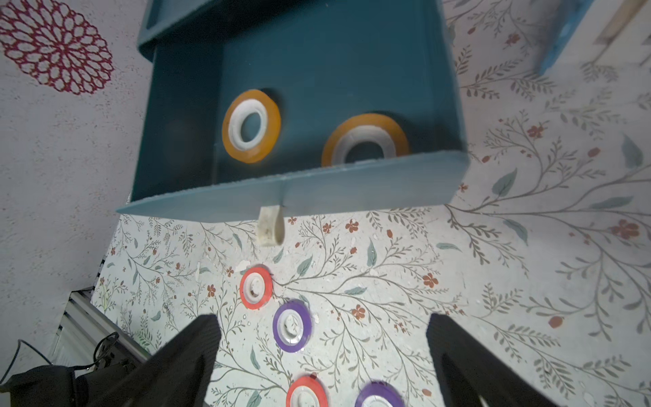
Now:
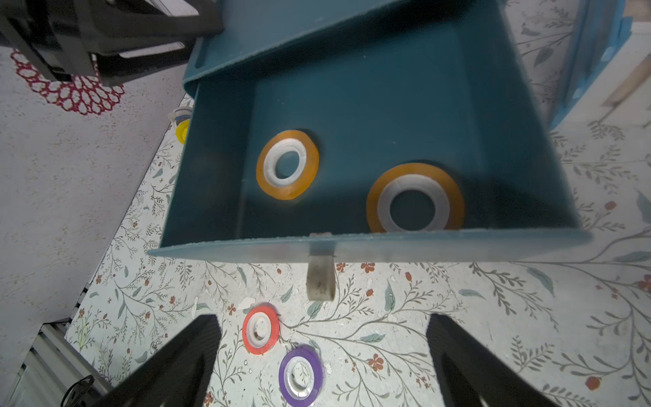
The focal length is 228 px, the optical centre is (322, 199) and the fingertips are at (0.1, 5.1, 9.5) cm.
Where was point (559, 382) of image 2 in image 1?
[524, 322]
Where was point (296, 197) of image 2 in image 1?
[261, 159]
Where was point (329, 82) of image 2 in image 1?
[293, 36]
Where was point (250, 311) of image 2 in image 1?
[246, 272]
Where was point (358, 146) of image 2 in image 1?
[320, 102]
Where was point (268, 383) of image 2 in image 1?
[264, 333]
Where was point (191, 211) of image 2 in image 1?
[163, 175]
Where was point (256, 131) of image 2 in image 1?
[225, 94]
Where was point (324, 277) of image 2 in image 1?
[271, 224]
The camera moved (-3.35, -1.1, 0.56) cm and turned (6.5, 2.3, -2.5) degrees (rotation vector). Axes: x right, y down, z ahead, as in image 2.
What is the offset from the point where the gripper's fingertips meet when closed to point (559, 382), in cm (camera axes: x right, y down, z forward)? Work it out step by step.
In image 1: (524, 322)
Lens distortion: small
Without the rotation = (524, 322) rotated by (-6.5, -2.3, 2.5) degrees = (516, 362)
Disparity in x = 516 - 559 = -43 px
Pixels from centre = 516 - 322 = 194 px
Depth = (focal length * move right - pixels from centre * move ahead) / disparity = (228 * (-3.35) - 194 * 0.56) / (-43) = (-763.8 - 108.64) / (-43) = -872.44 / (-43) = 20.3 cm
Right of the camera ≈ 21.2 cm
Down from the camera ≈ 15.2 cm
Offset = (right, down, depth) - fingertips = (21.2, 15.2, 20.3) - (0.1, 5.1, 9.5) = (21.1, 10.1, 10.8) cm
Between the fingers? no
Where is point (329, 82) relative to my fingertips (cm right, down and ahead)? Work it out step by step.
In image 1: (293, 36)
Lens distortion: small
Without the rotation = (293, 36) rotated by (-6.5, -2.3, 2.5) degrees = (292, 70)
Disparity in x = 292 - 329 = -37 px
Pixels from centre = 292 - 322 = -30 px
Depth = (focal length * move right - pixels from centre * move ahead) / disparity = (228 * (-3.35) - (-30) * 0.56) / (-37) = (-763.8 - (-16.8)) / (-37) = -747 / (-37) = 20.2 cm
Right of the camera ≈ 0.6 cm
Down from the camera ≈ -9.7 cm
Offset = (right, down, depth) - fingertips = (0.6, -9.7, 20.2) - (0.1, 5.1, 9.5) = (0.5, -14.8, 10.7) cm
Between the fingers? no
